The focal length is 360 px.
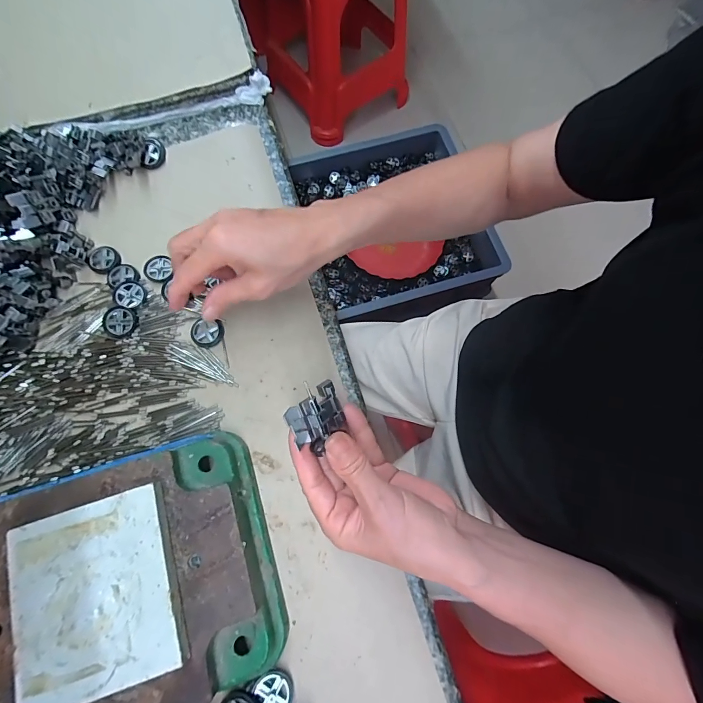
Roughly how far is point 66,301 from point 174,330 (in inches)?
4.16

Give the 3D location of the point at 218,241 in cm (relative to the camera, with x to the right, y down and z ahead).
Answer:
(-9.2, -7.6, 24.9)

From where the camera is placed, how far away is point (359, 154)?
0.85 m

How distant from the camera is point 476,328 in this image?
47.7 cm

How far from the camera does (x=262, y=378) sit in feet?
1.02

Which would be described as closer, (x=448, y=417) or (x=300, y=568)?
(x=300, y=568)

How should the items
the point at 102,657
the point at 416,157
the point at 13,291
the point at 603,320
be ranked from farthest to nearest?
the point at 416,157
the point at 603,320
the point at 13,291
the point at 102,657

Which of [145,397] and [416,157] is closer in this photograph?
[145,397]

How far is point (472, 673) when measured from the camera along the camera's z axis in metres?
0.53

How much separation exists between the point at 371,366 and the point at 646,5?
6.567 feet

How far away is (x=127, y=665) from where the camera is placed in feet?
0.69

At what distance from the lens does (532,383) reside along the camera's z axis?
392 mm

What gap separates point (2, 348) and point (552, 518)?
0.51 meters

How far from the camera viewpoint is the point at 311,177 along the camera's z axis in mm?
871

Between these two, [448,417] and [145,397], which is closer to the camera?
[145,397]

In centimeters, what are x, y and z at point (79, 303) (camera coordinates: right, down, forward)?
(-25.0, -4.4, 32.9)

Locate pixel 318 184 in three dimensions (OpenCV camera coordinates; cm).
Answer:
(-7.8, -40.0, 86.0)

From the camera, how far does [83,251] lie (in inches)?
13.20

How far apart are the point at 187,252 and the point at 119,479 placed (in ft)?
0.56

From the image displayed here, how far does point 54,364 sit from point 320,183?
716 millimetres

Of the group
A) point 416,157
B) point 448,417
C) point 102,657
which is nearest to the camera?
point 102,657

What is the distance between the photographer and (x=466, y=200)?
0.32 metres

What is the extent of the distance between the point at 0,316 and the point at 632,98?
510mm
